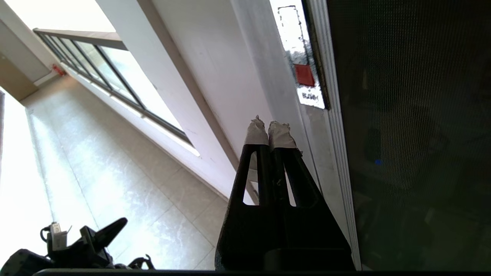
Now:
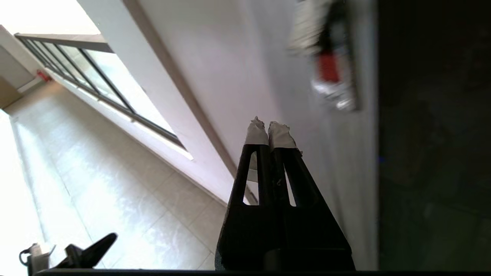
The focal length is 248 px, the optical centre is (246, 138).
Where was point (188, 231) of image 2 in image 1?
[193, 226]
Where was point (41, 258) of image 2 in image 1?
[60, 235]
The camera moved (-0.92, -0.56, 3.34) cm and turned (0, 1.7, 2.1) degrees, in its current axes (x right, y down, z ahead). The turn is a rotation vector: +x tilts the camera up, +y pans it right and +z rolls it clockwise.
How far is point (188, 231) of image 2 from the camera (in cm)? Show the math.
Match in image 1: (193, 226)
Lens distortion: small
With the camera's turn undone = (193, 226) rotated by (0, -1.7, -2.1) degrees = (189, 229)
Disparity in y = 229 - 231 = -2 px, too small to triangulate
Depth by eye ≈ 179.0 cm
